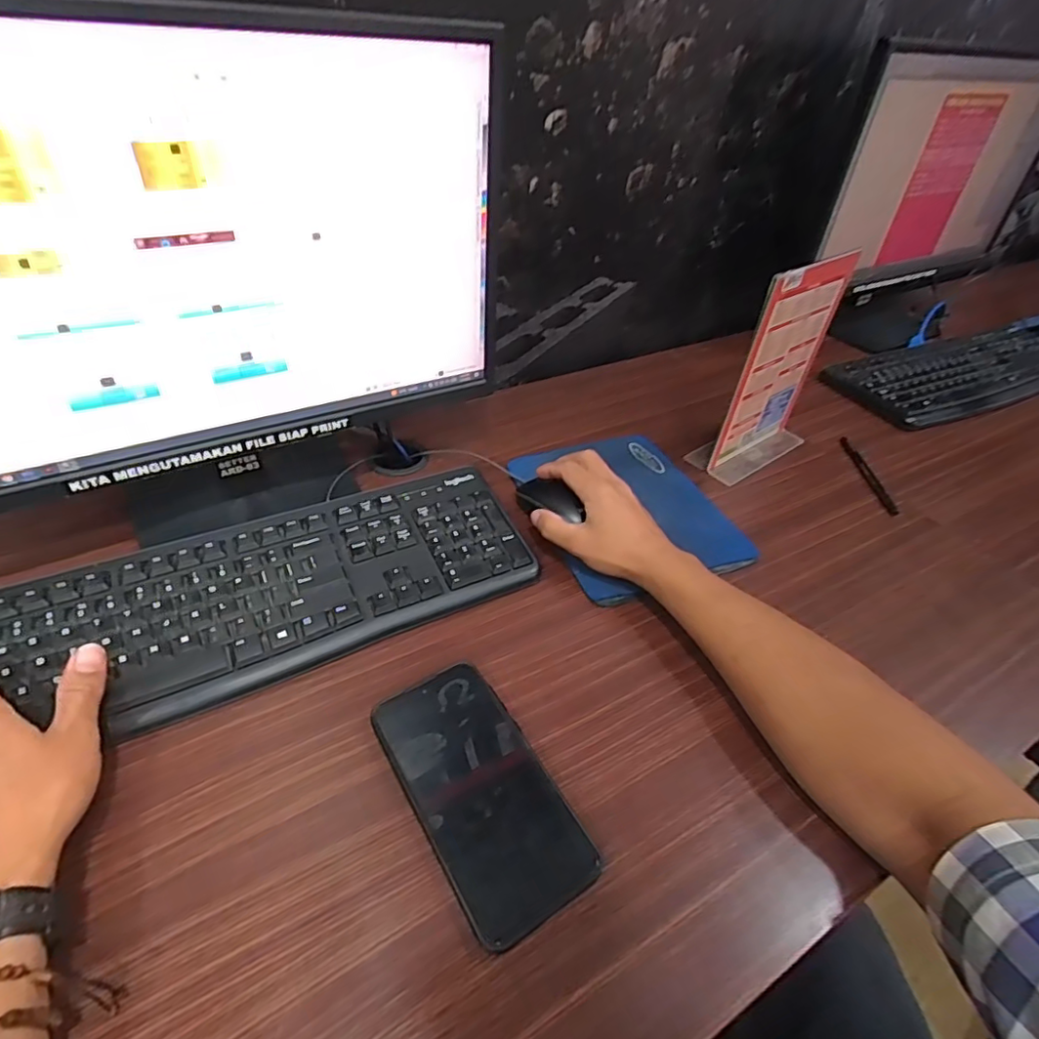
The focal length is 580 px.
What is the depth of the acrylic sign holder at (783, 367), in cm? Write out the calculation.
Opposite edges: (844, 253), (728, 487)
True size across the line of sight ≈ 27.0 cm
Apparent size = √((844 − 728)² + (487 − 253)²) = 261 px
Depth = focal length × true size ÷ apparent size = 580 × 27.0 ÷ 261 = 60.0 cm
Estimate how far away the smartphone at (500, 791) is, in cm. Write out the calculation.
Opposite edges: (417, 685), (550, 918)
True size across the line of sight ≈ 16.7 cm
Apparent size = √((550 − 417)² + (918 − 685)²) = 268 px
Depth = focal length × true size ÷ apparent size = 580 × 16.7 ÷ 268 = 36.1 cm
